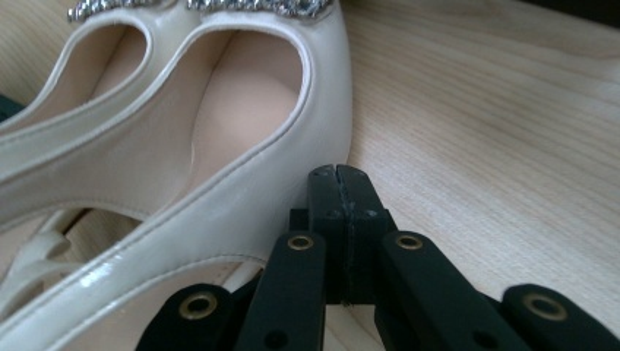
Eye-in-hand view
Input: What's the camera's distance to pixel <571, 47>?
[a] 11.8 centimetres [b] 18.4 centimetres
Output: [a] 11.8 centimetres
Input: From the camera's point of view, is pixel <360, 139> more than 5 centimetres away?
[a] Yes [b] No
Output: [a] Yes
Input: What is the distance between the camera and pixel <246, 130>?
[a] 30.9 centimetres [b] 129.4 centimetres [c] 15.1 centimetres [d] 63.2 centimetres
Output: [c] 15.1 centimetres
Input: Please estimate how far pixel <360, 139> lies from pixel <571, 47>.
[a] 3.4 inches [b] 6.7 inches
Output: [a] 3.4 inches
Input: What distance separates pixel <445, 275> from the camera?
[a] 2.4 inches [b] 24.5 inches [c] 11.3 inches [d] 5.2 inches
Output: [a] 2.4 inches
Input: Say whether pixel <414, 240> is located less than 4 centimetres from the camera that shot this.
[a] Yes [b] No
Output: [b] No
